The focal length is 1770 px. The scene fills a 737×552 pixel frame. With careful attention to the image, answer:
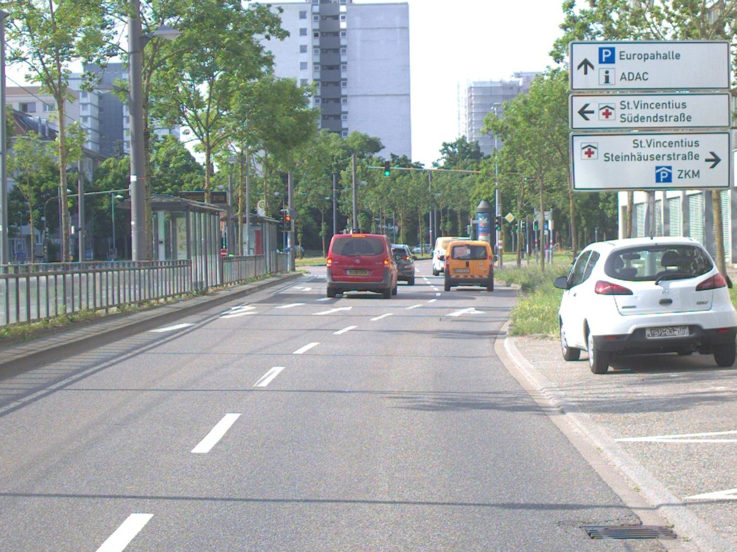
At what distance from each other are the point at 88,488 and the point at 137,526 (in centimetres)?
140

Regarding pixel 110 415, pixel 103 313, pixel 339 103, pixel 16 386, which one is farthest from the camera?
pixel 339 103

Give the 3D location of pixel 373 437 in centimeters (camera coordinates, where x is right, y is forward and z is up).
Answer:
(4, 1416, -128)

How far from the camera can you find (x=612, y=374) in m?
20.2

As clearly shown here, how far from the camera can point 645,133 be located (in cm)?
3012

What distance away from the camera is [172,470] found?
39.4 ft

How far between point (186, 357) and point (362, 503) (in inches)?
506

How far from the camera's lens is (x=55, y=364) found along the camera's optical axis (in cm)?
2179

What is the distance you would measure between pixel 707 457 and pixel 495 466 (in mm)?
1535

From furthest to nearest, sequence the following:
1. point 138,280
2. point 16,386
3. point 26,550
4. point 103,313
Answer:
point 138,280 → point 103,313 → point 16,386 → point 26,550

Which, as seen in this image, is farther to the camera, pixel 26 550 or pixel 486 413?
pixel 486 413

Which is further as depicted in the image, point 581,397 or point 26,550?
point 581,397

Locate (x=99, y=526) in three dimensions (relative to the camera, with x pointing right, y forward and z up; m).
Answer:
(-1.47, 9.65, -1.36)

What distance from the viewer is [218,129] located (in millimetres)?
68936

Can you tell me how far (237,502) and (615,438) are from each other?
4388 millimetres

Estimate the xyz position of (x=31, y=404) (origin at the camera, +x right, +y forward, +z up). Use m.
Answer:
(-3.19, 16.76, -1.21)

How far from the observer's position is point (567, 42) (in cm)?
3217

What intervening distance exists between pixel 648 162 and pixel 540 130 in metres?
27.4

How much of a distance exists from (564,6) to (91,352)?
10818mm

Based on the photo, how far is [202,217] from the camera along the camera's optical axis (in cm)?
5473

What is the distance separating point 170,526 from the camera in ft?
31.8

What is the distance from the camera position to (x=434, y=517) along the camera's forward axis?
10177 millimetres
